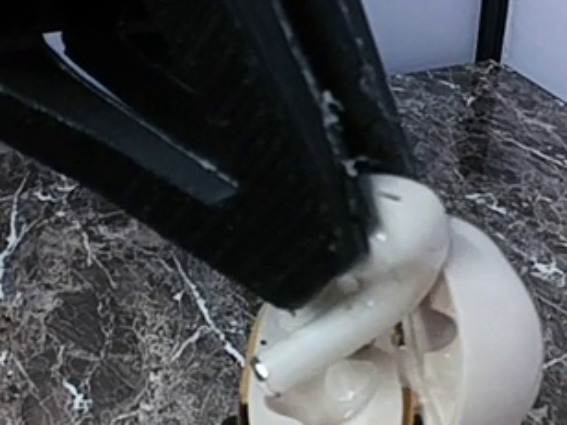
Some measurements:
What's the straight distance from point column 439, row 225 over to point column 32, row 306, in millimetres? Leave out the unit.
456

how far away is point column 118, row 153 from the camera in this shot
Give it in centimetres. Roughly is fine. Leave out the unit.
8

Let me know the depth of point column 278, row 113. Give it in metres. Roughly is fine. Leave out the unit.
0.06

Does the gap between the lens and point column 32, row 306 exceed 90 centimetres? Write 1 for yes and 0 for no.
0

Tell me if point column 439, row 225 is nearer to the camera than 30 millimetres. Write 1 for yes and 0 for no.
0

